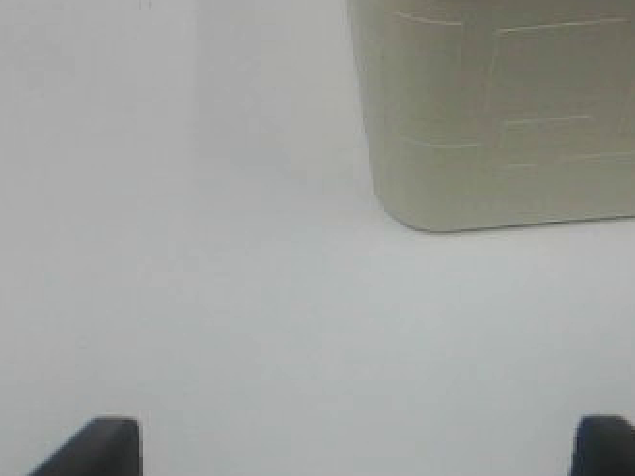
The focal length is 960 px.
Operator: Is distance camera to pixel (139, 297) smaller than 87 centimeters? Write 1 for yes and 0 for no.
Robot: 1
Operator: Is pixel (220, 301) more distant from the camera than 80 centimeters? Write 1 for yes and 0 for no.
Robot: 0
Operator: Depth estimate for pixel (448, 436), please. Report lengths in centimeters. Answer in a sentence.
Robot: From the viewpoint of this photo, pixel (448, 436) is 40.0 centimeters away.
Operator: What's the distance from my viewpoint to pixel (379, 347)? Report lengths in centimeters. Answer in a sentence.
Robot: Along the camera's viewing axis, pixel (379, 347) is 42.8 centimeters out.
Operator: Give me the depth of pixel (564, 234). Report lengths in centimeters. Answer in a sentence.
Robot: From the viewpoint of this photo, pixel (564, 234) is 46.4 centimeters away.
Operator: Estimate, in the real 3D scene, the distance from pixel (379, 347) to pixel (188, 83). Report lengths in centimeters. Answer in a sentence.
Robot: The segment joining pixel (379, 347) and pixel (188, 83) has a length of 20.1 centimeters.
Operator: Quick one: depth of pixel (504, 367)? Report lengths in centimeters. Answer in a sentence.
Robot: The depth of pixel (504, 367) is 41.9 centimeters.
